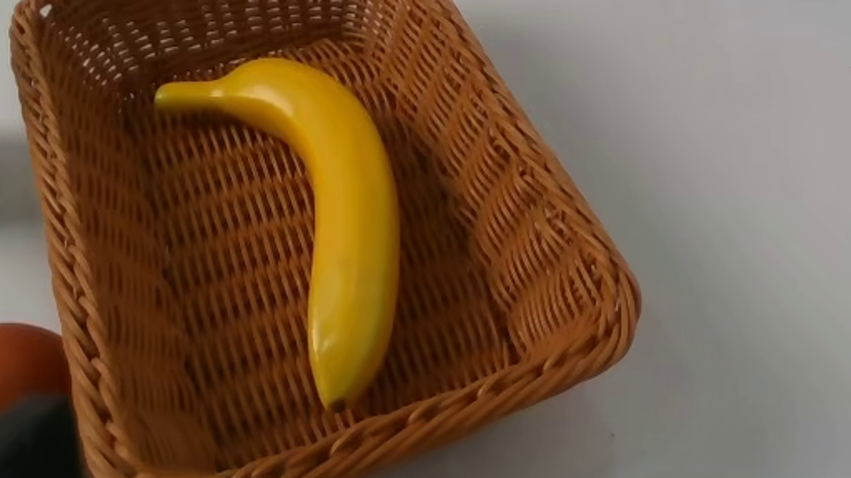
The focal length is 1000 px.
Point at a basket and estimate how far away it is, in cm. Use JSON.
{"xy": [548, 242], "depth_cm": 41.0}
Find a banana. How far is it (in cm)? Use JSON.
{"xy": [333, 209], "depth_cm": 42.2}
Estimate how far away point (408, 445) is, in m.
0.335
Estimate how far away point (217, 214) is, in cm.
46.9
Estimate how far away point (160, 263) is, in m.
0.448
